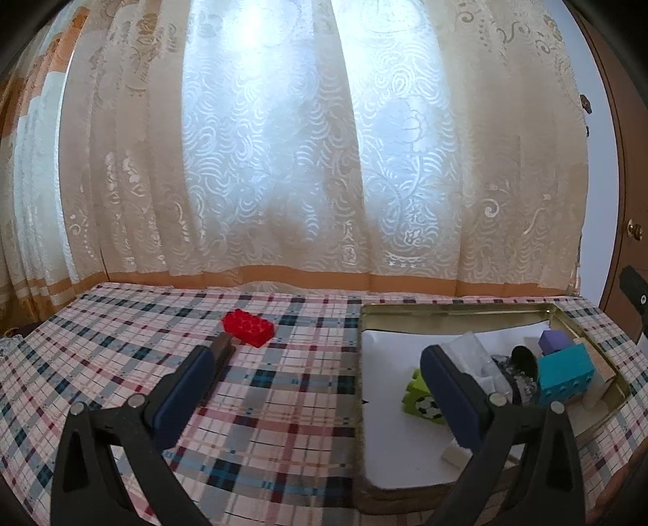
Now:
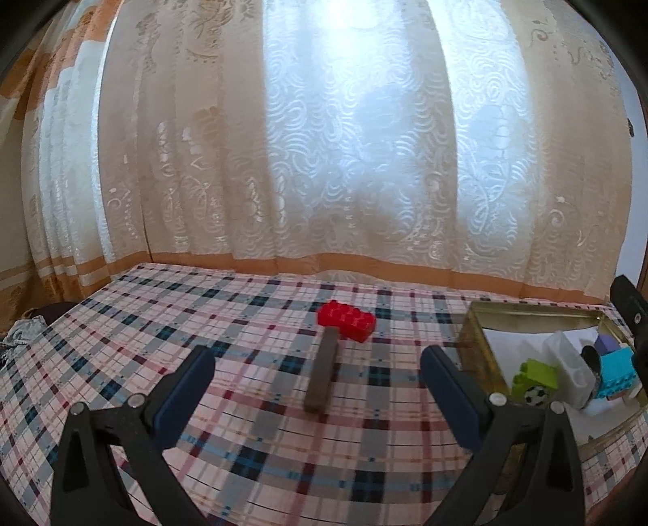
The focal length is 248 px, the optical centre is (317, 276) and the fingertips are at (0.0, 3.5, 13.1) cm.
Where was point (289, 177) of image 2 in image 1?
[204, 198]
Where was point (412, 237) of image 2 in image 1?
[320, 244]
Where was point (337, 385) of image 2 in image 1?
[222, 385]
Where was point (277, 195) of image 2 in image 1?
[195, 216]
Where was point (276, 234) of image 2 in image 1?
[199, 251]
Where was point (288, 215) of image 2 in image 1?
[206, 233]
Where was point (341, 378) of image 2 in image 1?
[227, 378]
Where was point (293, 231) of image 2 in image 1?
[212, 247]
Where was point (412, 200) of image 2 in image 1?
[314, 208]
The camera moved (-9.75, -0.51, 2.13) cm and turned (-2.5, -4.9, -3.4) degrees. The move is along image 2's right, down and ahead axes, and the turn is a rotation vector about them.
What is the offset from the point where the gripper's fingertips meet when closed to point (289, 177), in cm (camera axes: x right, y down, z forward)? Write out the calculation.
In image 1: (204, 198)
Lens distortion: too large to triangulate
Depth ≈ 32.7 cm
Right of the camera ≈ -3.8 cm
Down from the camera ≈ -14.0 cm
From the fingertips = (right, down, depth) - fingertips = (-3.8, -14.0, 32.7) - (0.0, 3.5, 13.1) = (-3.8, -17.5, 19.6) cm
If I closed now, would that point be between the fingertips? no
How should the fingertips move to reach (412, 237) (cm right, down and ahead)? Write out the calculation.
In image 1: (320, 244)
Lens distortion: too large to triangulate
Depth ≈ 33.9 cm
Right of the camera ≈ 13.8 cm
Down from the camera ≈ -5.8 cm
From the fingertips = (right, down, depth) - fingertips = (13.8, -5.8, 33.9) - (0.0, 3.5, 13.1) = (13.8, -9.3, 20.8) cm
If I closed now, would that point be between the fingertips? no
